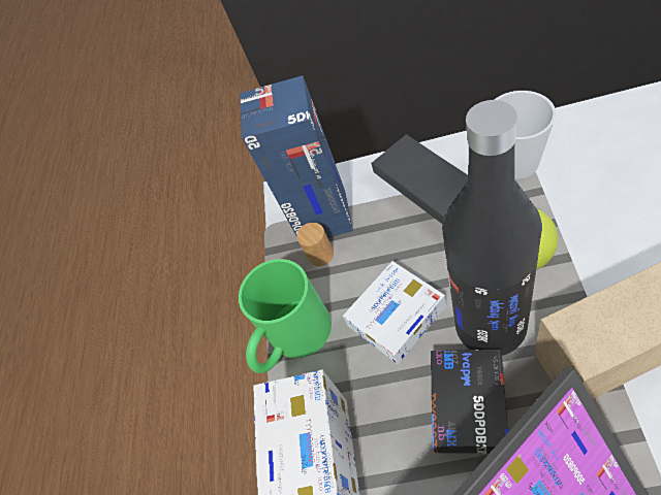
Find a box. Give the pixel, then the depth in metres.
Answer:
(633, 325), 0.433 metres

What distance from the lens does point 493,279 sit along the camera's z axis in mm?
401

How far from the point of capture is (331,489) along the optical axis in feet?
1.369

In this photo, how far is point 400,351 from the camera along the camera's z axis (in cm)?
54.3

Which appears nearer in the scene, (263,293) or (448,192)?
(263,293)

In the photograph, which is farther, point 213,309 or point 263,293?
point 213,309

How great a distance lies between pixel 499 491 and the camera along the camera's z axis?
1.102 ft

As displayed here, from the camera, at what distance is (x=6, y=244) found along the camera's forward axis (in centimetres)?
212.2

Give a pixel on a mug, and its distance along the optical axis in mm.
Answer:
(275,301), 608 mm

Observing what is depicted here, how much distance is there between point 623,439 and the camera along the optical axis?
1.527ft

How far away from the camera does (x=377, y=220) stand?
26.22 inches

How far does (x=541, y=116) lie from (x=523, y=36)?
0.372m

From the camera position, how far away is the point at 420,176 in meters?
0.659

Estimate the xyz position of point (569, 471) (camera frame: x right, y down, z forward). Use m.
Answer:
(0.168, 0.158, 0.361)

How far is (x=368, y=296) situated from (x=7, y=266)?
1.932 metres

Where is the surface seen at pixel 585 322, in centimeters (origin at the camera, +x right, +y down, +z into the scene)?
(22.1, 6.5, 44.5)

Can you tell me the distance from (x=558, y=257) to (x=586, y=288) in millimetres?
46

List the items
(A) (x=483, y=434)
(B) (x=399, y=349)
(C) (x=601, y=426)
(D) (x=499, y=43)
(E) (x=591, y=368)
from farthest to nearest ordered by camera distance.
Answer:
(D) (x=499, y=43) → (B) (x=399, y=349) → (A) (x=483, y=434) → (E) (x=591, y=368) → (C) (x=601, y=426)

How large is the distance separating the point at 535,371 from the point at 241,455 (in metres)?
1.114
